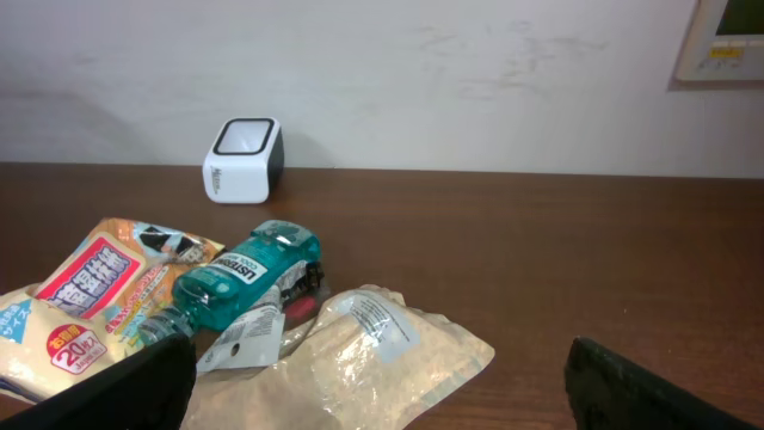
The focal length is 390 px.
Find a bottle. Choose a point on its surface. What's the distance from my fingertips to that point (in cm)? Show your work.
Where the fingertips would meet: at (377, 355), depth ≈ 9.5 cm
Bottle: at (219, 288), depth ≈ 32.3 cm
Forward = object depth − fingertip depth = 32.3 − 9.5 = 22.8 cm
Right of the fingertips ≈ -13.3 cm
Down from the fingertips ≈ 2.8 cm
Straight-line distance = √(forward² + right² + down²) = √(22.8² + (-13.3)² + 2.8²) = 26.5 cm
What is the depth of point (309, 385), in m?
0.248
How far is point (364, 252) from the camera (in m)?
0.431
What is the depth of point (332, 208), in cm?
52.3
